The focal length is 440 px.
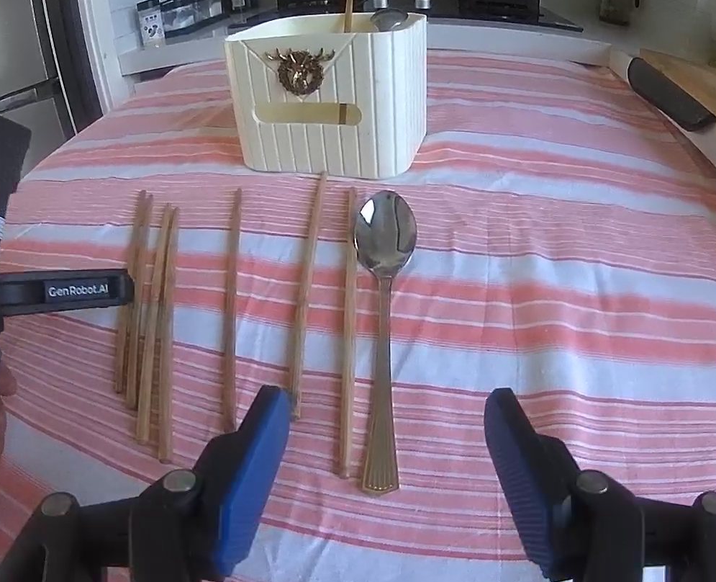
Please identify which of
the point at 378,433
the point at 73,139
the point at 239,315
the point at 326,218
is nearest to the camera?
the point at 378,433

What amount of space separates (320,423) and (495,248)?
0.542ft

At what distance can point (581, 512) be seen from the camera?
0.06 meters

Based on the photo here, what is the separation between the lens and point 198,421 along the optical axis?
201 mm

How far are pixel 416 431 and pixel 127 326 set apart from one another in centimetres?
18.5

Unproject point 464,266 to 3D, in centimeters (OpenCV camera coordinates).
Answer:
(6.7, -1.5, 27.3)

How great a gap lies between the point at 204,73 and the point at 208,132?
33.7 centimetres

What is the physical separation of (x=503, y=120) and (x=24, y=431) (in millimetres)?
498

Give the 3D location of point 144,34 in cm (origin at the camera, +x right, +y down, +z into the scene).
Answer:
(-49.8, -57.6, 80.3)

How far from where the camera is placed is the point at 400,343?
0.23 meters

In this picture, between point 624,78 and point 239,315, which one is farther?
point 624,78

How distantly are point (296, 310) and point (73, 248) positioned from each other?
22.8 cm

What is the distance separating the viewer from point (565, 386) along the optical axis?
0.647ft

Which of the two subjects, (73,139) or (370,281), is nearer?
(370,281)

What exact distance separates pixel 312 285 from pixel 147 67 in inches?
33.15

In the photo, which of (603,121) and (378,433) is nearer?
(378,433)

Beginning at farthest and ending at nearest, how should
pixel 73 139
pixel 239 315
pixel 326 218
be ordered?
pixel 73 139, pixel 326 218, pixel 239 315

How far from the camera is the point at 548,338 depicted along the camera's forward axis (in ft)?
0.73

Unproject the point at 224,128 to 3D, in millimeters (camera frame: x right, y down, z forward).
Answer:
(-154, -184, 466)

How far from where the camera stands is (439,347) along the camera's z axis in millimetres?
226

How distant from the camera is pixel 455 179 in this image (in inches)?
13.77

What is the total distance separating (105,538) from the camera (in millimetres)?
63

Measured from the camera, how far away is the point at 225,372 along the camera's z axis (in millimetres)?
221
